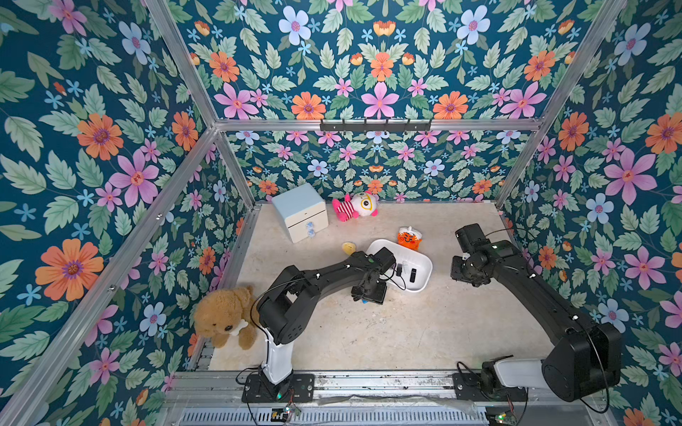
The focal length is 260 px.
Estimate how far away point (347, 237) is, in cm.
111.4
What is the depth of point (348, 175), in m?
1.156
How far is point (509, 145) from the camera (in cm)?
103.7
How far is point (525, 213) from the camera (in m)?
1.087
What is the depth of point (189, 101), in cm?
84.6
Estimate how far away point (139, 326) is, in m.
0.669
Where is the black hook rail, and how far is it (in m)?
(344, 126), 0.938 m
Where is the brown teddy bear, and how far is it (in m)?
(220, 314), 0.700 m
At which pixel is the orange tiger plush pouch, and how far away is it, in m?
(410, 237), 1.034 m
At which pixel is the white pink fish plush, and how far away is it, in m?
(355, 205), 1.126 m
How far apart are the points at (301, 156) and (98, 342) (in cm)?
81.0
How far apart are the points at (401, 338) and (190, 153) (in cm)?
90.7
